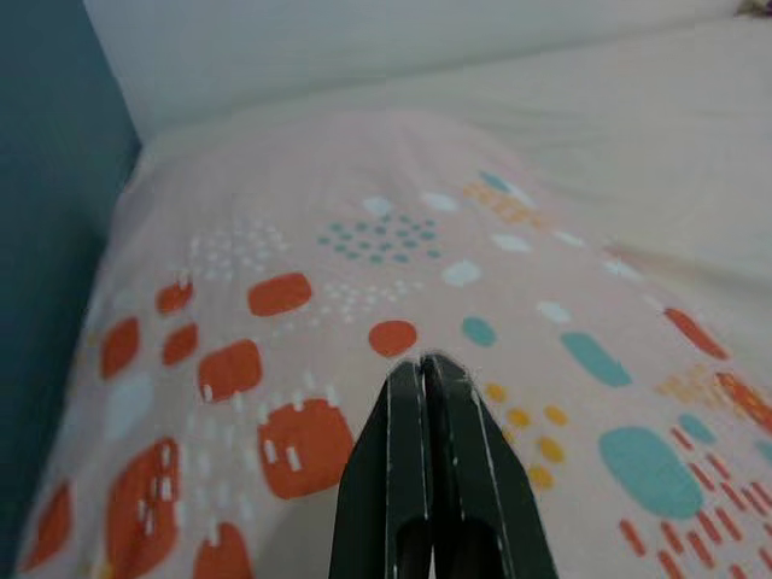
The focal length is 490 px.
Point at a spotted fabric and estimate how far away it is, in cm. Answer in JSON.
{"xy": [279, 302], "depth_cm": 23.3}
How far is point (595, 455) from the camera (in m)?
0.17
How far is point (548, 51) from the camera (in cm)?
93.8
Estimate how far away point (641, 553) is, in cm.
14.3
